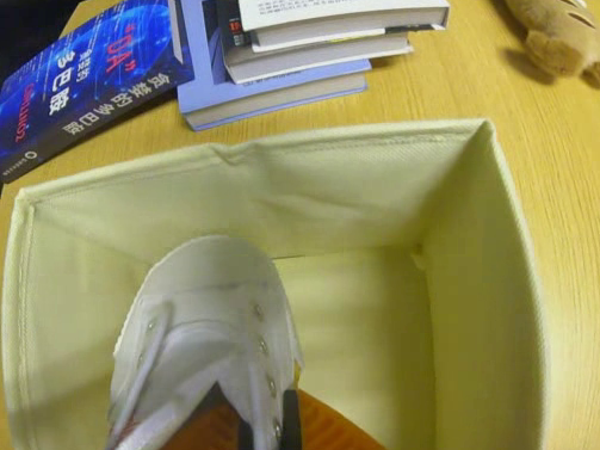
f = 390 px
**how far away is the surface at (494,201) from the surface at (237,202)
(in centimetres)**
About 11.2cm apart.

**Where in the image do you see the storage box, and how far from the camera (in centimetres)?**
(474,300), 16.5cm

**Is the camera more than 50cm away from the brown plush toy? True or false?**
False.

